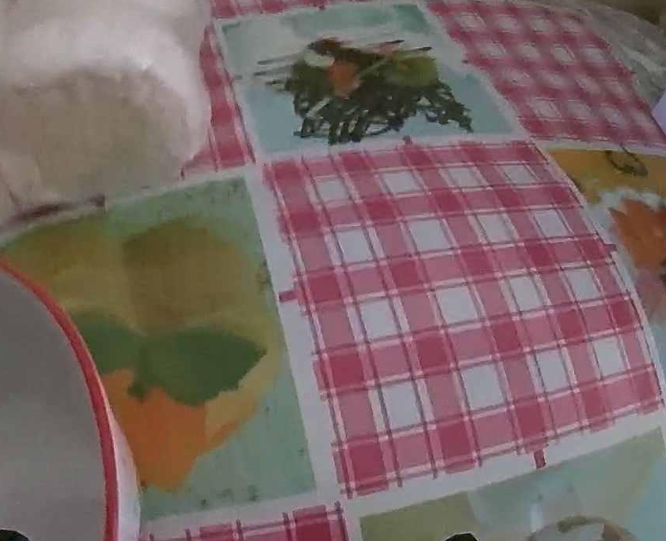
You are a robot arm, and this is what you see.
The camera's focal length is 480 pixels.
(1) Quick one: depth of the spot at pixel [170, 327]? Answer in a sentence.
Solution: The photo places the spot at pixel [170, 327] at a depth of 140 millimetres.
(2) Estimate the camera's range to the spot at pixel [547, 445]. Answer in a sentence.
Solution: The depth of the spot at pixel [547, 445] is 130 millimetres.
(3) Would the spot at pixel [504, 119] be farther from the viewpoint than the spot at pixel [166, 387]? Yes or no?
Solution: Yes
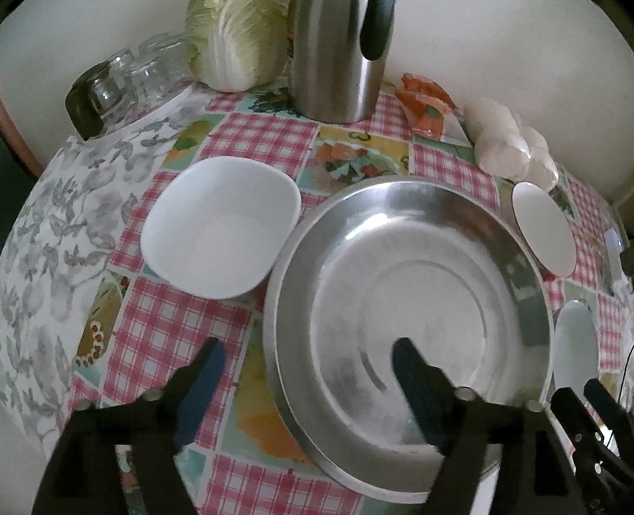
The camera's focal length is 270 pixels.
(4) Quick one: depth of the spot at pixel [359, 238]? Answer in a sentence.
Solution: The photo places the spot at pixel [359, 238] at a depth of 197 millimetres.
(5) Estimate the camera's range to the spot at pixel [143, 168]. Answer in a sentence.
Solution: The depth of the spot at pixel [143, 168] is 265 millimetres.
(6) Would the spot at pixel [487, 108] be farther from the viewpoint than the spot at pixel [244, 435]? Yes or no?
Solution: Yes
